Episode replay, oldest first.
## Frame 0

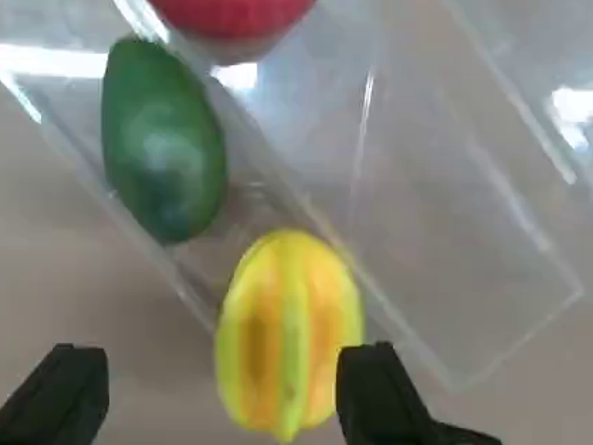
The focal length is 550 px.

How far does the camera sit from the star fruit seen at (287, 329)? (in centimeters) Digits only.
24.7

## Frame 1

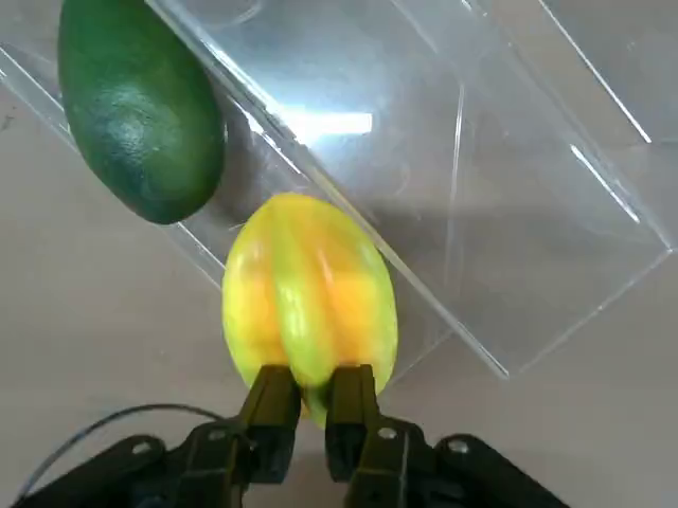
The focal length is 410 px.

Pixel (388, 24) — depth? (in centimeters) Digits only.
21.2

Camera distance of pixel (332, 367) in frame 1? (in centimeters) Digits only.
14.2

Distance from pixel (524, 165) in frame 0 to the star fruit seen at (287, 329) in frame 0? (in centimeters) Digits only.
19.9

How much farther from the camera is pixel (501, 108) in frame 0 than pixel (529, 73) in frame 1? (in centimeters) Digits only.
12.2

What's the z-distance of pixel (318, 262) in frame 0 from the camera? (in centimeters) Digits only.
25.9

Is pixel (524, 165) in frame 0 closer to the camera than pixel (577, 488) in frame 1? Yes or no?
No.

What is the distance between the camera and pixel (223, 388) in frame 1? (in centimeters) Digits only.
26.0

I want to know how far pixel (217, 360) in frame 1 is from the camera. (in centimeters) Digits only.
25.6

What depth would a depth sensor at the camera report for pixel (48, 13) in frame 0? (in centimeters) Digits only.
28.8

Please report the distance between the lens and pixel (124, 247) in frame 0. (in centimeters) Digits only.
32.0

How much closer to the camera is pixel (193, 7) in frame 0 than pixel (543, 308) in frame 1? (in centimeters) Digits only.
8.4

